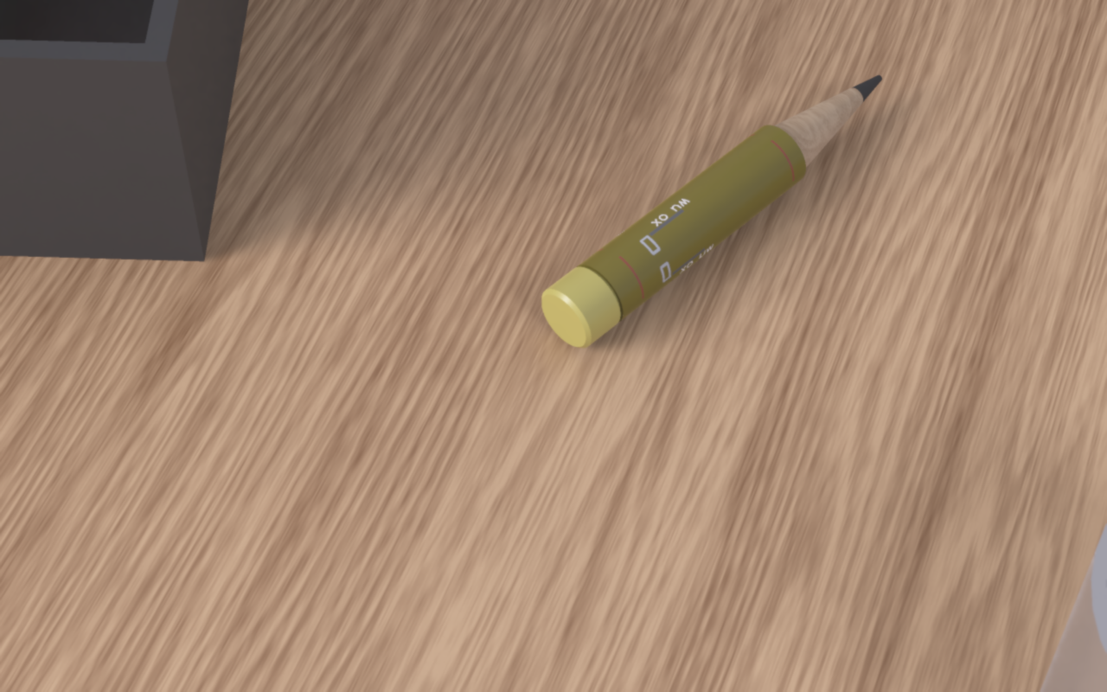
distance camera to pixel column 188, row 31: 53.6 centimetres
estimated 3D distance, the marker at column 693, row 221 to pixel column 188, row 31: 13.9 centimetres
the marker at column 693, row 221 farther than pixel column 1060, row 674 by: 11.6 centimetres
